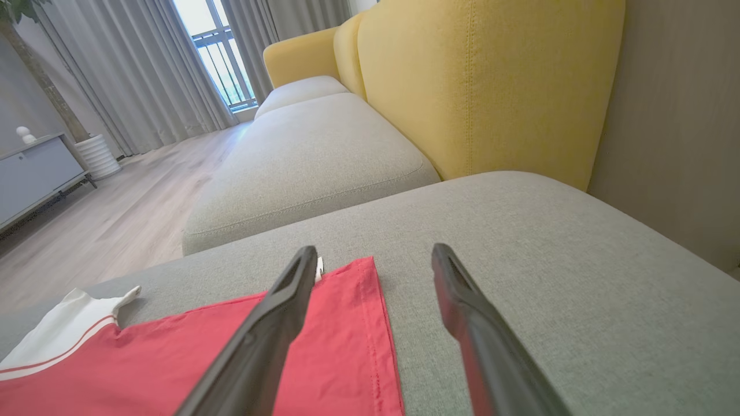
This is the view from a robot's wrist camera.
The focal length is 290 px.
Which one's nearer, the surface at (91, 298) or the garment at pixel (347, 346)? The garment at pixel (347, 346).
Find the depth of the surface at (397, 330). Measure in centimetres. 22.4 cm.
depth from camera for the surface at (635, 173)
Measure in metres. 0.510 m.
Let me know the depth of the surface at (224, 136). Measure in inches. 115.0 in.
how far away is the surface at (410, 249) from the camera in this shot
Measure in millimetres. 303 mm.
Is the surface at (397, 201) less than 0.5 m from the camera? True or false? True.
